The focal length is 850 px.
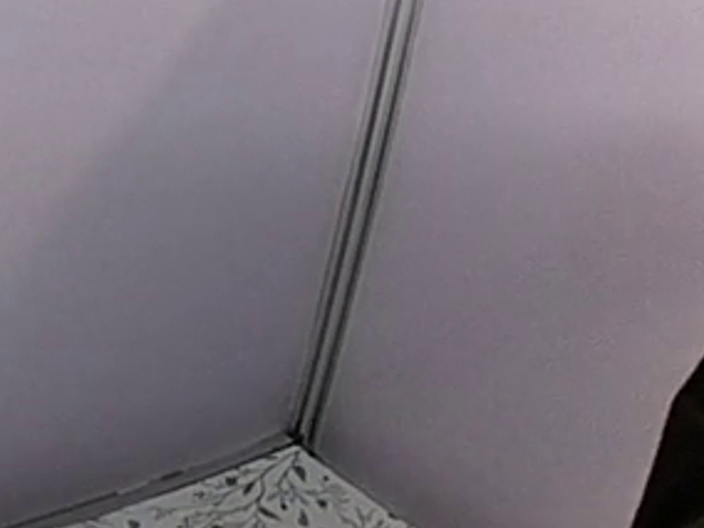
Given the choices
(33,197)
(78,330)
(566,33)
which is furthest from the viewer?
(566,33)

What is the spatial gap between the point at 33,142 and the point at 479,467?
0.618 meters

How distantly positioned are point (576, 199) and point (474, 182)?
0.126 m

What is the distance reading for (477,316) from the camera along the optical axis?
3.109 ft

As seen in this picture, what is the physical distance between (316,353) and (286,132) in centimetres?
32.4

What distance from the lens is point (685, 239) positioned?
30.79 inches

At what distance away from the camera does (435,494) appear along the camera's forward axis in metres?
1.007

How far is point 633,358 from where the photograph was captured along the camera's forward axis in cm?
83.1

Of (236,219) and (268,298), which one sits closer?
(236,219)

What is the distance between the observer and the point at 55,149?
0.672 metres

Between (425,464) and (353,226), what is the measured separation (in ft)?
0.998

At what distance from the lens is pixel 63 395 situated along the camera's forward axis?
0.786 m

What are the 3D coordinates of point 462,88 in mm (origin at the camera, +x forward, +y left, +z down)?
(921, -125, -192)

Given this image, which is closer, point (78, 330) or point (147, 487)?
point (78, 330)

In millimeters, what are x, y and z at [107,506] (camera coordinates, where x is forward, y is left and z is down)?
(864, 256, 267)

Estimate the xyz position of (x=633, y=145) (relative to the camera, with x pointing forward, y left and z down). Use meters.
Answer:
(0.803, -0.280, -0.111)

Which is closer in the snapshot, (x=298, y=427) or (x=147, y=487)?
(x=147, y=487)

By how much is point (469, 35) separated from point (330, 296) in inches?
14.23

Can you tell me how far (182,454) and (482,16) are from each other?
606 millimetres

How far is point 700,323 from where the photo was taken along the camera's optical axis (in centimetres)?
78.0

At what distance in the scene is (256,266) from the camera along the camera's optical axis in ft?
3.066

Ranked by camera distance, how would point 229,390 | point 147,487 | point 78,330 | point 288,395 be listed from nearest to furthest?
1. point 78,330
2. point 147,487
3. point 229,390
4. point 288,395

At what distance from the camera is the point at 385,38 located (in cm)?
95.0
